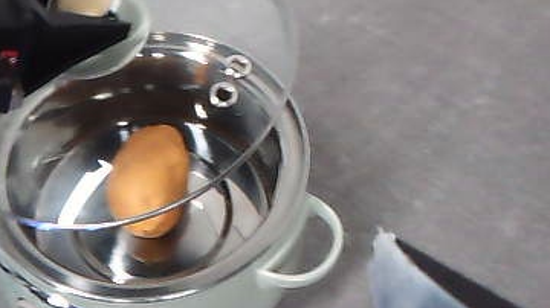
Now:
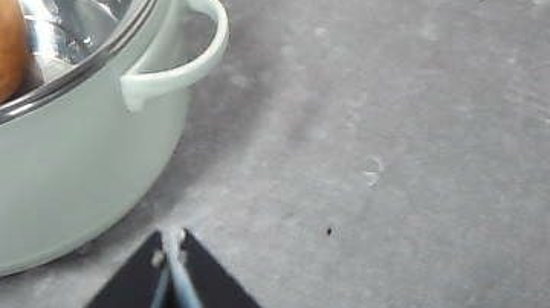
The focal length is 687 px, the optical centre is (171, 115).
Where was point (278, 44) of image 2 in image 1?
[380, 209]
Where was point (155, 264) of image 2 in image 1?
on the gripper
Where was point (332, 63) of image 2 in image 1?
[421, 238]
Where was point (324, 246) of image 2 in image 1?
out of view
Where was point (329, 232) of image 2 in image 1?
out of view
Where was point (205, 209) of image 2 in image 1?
out of view
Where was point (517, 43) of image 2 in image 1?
out of view
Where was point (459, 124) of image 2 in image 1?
out of view
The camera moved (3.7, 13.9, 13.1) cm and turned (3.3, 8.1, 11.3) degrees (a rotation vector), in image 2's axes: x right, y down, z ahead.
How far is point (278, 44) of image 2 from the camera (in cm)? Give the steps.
Same point in image 1: (380, 209)
Lens distortion: small
Without the rotation = (380, 209) rotated by (-3.3, -8.1, -11.3) degrees = (297, 213)
Parallax in y = 213 - 44 = 169 px
Pixels from centre = 213 - 115 = 98 px
Depth = (focal length · move down - pixels from centre · move ahead) / parallax = (687 · 13.9 - 98 · 13.1) / 169 = (9549.3 - 1283.8) / 169 = 8265.5 / 169 = 48.9 cm
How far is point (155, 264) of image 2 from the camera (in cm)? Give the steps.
Same point in image 1: it moves with the camera, so can't triangulate
Depth ≈ 11.2 cm
